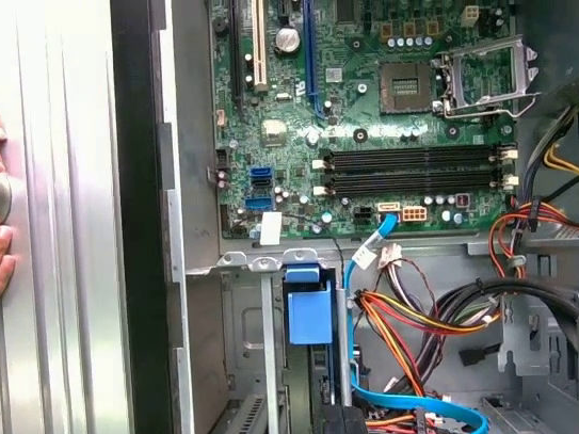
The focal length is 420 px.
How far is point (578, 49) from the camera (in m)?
0.263
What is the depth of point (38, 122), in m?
0.373
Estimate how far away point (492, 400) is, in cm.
36.1
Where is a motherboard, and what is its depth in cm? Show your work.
Position in the image: (364, 111)
Edges: (214, 119), (514, 119)
Apparent size = 514 − 214 = 300 px
Real size ≈ 24.5 cm
Depth = focal length × real size / apparent size = 420 × 24.5 / 300 = 34.3 cm
